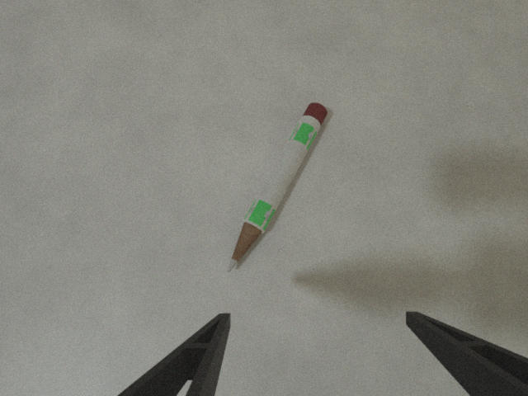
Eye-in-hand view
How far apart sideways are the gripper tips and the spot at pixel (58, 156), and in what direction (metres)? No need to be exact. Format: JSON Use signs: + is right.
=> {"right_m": -0.16}
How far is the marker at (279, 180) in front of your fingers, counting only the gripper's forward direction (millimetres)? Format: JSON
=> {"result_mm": 65}
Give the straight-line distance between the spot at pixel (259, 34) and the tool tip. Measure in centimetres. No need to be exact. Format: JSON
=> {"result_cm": 21}
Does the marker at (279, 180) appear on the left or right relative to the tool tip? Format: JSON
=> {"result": "left"}
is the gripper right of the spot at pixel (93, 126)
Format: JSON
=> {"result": true}
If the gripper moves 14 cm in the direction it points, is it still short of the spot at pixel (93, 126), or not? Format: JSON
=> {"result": false}
